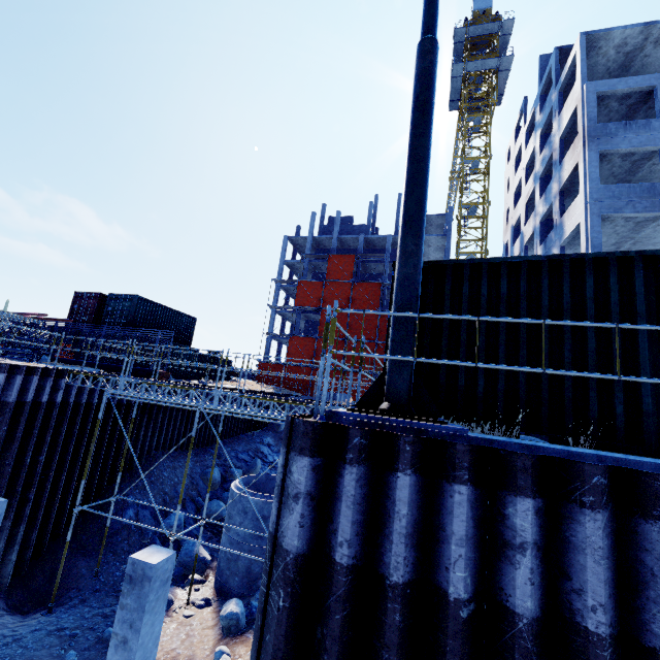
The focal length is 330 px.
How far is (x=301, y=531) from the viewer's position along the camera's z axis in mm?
3223

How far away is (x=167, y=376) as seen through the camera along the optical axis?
17.6 m

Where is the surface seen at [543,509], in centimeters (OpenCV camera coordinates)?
(185, 155, 285)

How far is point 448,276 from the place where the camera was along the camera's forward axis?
5.14m

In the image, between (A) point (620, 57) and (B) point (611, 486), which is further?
(A) point (620, 57)

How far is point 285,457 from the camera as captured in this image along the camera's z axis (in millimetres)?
3619

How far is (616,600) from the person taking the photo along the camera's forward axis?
102 inches

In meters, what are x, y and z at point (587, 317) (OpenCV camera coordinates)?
(3.36, -0.17, 4.30)

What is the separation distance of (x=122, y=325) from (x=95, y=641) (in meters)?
16.6

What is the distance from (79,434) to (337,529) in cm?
1491

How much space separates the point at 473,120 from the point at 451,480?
1617 inches

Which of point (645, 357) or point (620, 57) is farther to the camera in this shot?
point (620, 57)

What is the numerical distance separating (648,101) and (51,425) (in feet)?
116

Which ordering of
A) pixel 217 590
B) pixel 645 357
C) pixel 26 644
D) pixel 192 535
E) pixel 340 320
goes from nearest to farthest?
pixel 645 357 < pixel 26 644 < pixel 217 590 < pixel 192 535 < pixel 340 320

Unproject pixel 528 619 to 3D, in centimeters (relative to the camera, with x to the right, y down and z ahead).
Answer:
(157, 229, 262)

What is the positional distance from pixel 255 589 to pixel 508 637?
11.5 meters

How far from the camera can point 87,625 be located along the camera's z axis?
1023 cm

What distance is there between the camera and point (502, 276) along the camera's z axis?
4.82 metres

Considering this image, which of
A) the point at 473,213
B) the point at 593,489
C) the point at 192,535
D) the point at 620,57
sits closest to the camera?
the point at 593,489

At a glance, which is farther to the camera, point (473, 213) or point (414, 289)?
point (473, 213)

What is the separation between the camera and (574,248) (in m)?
22.5

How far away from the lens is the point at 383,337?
1646 inches

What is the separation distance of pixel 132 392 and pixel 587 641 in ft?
42.6
